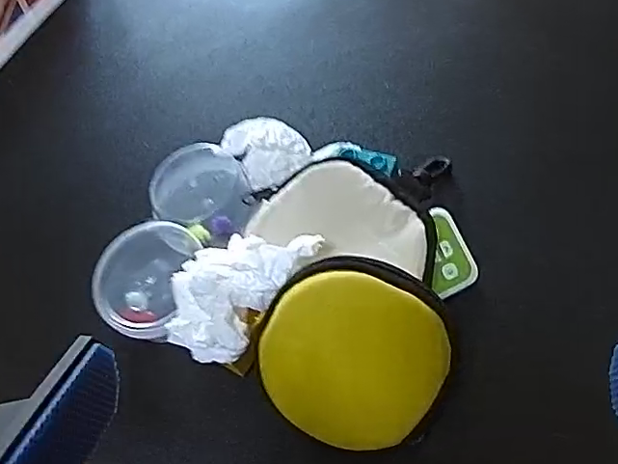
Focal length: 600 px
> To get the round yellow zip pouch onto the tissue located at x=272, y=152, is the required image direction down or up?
up
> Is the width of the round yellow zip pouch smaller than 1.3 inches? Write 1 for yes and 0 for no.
0
